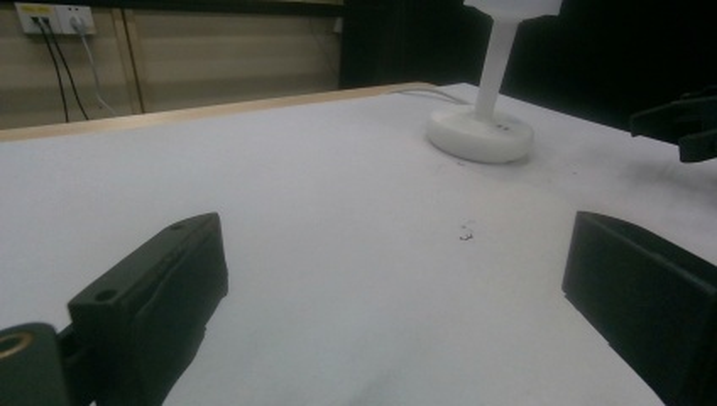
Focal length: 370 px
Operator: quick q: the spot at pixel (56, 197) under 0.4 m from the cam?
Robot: yep
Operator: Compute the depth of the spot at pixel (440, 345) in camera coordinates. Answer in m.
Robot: 0.181
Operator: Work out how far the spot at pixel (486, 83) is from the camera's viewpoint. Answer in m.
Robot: 0.385
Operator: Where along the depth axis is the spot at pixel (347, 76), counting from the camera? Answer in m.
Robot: 1.619
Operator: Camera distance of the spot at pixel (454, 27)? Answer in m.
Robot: 1.049
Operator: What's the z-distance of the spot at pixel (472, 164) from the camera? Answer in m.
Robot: 0.373
